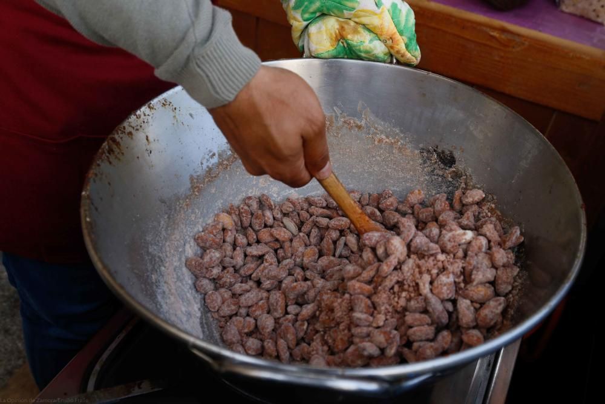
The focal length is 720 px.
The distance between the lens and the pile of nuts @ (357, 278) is 673 millimeters.
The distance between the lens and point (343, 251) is 752 millimeters.
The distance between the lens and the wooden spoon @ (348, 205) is 726 millimeters.
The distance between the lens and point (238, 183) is 810 millimeters.
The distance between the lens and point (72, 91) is 718 millimeters.
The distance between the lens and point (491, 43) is 935 millimeters.
